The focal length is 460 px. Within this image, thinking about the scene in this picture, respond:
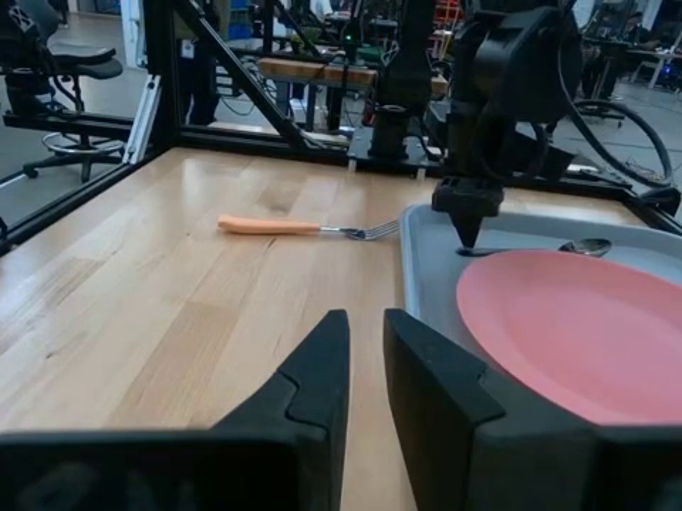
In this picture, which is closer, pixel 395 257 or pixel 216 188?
pixel 395 257

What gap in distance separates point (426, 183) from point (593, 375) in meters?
0.41

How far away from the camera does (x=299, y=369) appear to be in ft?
0.24

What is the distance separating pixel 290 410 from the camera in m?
0.06

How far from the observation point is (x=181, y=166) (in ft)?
2.09

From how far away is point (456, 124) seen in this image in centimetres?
41.2

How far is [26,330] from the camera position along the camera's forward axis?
30.7 centimetres

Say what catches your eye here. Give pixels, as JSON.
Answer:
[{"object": "spoon", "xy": [581, 247]}]

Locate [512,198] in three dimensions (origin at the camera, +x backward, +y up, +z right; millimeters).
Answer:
(-684, 85, 251)

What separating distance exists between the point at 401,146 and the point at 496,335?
43.8cm

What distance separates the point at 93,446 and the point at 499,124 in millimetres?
404

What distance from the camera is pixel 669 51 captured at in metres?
4.07

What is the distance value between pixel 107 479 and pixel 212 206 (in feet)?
1.71

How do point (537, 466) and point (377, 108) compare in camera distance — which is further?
point (377, 108)

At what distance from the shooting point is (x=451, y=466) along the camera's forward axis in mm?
69

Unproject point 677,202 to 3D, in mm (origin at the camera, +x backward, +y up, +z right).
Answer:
(-668, 76, 482)

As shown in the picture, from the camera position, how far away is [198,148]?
28.32 inches

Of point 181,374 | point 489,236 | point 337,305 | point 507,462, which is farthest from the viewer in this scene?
point 489,236
